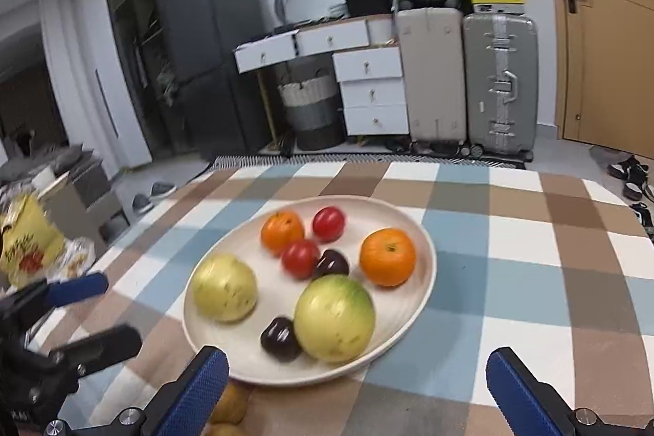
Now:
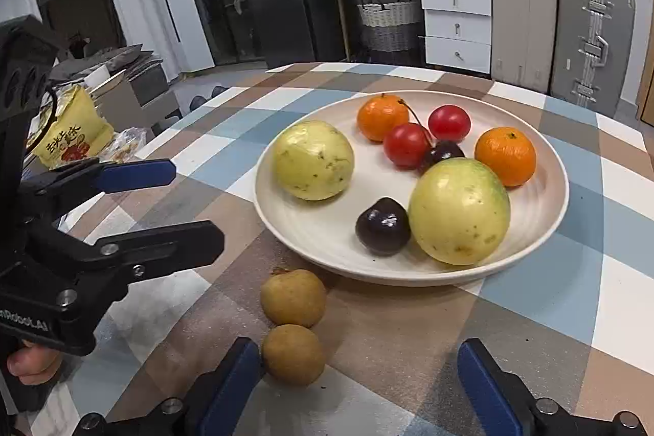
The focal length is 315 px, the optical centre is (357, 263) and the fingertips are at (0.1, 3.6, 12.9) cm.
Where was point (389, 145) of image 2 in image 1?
[285, 262]
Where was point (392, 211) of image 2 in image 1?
[285, 326]
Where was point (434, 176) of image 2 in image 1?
[308, 297]
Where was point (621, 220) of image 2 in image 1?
[506, 276]
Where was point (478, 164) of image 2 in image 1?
[340, 279]
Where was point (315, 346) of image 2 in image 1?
out of view
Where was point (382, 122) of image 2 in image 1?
[280, 239]
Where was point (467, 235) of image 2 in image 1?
[333, 342]
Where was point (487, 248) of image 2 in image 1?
[355, 346]
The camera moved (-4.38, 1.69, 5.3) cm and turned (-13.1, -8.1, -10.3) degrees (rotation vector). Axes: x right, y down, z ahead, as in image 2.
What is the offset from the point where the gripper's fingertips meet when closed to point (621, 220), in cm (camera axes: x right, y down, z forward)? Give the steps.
Same point in image 1: (506, 276)
Lens distortion: too large to triangulate
Estimated depth: about 18.7 cm
Right of the camera: about 21.5 cm
Down from the camera: about -3.5 cm
Offset = (right, down, depth) - fingertips = (21.5, -3.5, 18.7) - (0.1, 3.6, 12.9) = (21.4, -7.1, 5.8) cm
Between the fingers? no
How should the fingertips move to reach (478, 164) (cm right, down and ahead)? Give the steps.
Same point in image 1: (340, 279)
Lens distortion: too large to triangulate
Estimated depth: about 15.1 cm
Right of the camera: about 6.4 cm
Down from the camera: about -5.2 cm
Offset = (right, down, depth) - fingertips = (6.4, -5.2, 15.1) - (0.1, 3.6, 12.9) = (6.3, -8.8, 2.2) cm
Between the fingers? no
